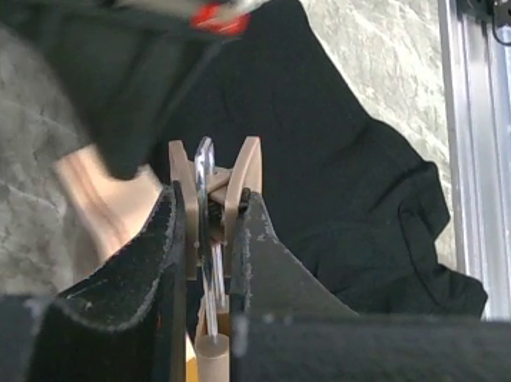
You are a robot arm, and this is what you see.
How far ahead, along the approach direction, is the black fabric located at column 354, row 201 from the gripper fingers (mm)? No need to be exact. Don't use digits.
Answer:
One hundred one millimetres
